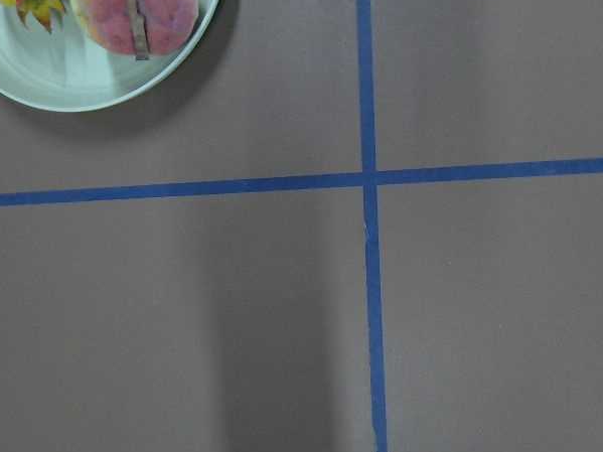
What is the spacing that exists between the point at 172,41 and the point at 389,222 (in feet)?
0.649

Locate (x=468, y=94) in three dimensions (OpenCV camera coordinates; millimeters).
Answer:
(119, -94, 329)

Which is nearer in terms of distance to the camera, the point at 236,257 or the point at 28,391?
the point at 236,257

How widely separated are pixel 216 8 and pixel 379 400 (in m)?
0.319

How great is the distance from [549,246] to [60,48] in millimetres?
397

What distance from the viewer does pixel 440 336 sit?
0.337 meters

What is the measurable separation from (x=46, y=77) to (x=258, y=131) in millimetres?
174

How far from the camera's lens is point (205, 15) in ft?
1.077

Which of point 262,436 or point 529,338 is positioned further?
point 262,436

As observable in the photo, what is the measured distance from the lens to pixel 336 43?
341 mm

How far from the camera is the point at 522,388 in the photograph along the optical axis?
12.98 inches

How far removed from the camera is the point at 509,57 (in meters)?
0.325

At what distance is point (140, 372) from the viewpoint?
37.0 centimetres

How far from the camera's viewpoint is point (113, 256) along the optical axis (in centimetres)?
37.0

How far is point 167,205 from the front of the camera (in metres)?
0.363

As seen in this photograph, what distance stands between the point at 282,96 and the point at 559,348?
270mm

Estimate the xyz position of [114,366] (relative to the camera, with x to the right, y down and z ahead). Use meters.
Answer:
(-0.150, 0.113, 0.373)

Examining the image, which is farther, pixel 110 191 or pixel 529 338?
pixel 110 191

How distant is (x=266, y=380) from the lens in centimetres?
35.6

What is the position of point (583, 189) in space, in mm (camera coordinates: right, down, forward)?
(196, -25, 320)

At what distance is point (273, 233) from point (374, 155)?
0.312ft
